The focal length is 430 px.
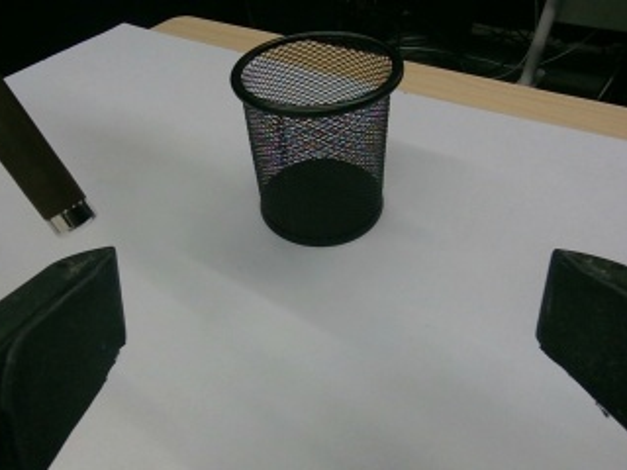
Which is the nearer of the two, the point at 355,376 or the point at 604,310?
the point at 604,310

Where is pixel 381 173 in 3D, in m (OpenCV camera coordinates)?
(0.040, -0.037, 0.257)

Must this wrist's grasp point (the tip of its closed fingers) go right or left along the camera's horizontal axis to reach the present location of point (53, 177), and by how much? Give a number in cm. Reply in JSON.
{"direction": "left", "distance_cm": 10.5}

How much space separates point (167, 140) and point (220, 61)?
147mm

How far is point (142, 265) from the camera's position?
263mm

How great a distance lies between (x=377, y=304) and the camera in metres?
0.24

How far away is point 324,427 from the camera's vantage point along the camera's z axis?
194mm

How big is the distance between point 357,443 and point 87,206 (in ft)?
0.51

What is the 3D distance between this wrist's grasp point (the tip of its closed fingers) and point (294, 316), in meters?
0.13

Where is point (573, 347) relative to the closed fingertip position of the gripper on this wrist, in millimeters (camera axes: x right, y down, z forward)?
(46, 15, -30)

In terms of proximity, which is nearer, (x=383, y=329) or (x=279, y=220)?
(x=383, y=329)

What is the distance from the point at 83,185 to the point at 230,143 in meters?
0.12

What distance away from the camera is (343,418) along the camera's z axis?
0.20 m

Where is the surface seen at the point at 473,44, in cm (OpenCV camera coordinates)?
(67.1, -80.8, 182.5)

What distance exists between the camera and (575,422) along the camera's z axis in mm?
192

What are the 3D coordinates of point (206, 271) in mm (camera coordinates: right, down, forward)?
(-66, 22, 259)

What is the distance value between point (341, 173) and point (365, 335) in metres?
0.09

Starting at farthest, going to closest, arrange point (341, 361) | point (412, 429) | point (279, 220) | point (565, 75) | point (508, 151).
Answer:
1. point (565, 75)
2. point (508, 151)
3. point (279, 220)
4. point (341, 361)
5. point (412, 429)

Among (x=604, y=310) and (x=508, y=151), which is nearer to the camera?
(x=604, y=310)

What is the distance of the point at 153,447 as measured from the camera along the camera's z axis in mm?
189

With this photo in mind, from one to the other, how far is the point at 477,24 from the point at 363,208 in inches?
76.07

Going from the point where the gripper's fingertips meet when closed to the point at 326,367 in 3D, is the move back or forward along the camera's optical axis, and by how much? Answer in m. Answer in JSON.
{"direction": "forward", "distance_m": 0.101}

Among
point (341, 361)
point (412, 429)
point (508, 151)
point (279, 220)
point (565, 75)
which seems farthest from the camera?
point (565, 75)

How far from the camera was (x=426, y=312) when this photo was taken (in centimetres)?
23.3

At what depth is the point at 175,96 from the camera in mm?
408

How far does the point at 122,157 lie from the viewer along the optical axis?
343 mm

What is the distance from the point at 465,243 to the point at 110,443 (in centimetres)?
22.0
